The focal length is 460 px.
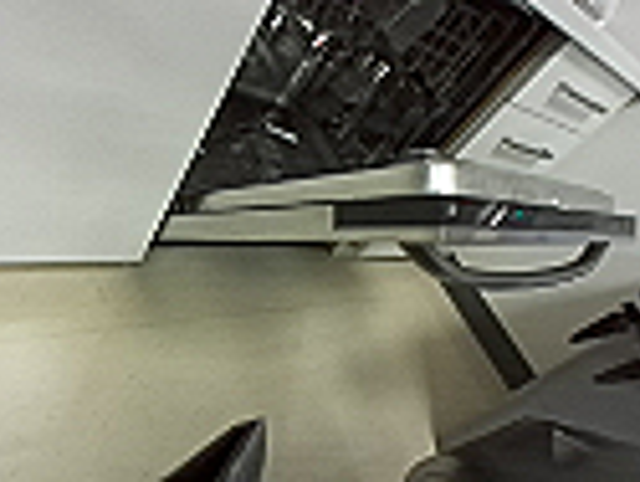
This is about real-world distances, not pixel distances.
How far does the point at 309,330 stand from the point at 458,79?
2.360 ft

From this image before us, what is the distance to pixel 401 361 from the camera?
1.334m

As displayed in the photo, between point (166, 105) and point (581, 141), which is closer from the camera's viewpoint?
point (166, 105)

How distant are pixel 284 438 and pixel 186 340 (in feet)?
0.972

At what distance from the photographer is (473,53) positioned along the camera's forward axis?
1.028 meters

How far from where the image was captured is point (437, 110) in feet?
3.686

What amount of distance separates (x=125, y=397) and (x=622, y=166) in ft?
4.405

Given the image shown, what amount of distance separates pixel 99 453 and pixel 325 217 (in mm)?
606

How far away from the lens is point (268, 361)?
109.6 centimetres

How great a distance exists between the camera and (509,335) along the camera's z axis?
1497 millimetres

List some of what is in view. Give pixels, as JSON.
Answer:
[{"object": "bar handle", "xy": [524, 274]}]

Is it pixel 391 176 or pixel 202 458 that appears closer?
pixel 202 458

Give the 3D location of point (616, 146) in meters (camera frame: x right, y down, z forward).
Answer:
(0.813, -0.260, 1.258)

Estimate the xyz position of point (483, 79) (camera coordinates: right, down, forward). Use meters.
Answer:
(0.378, -0.373, 1.065)

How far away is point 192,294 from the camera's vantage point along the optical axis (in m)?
1.105

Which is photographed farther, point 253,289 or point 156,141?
point 253,289

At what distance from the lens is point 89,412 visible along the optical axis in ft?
2.767

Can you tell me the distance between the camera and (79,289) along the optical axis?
972 mm
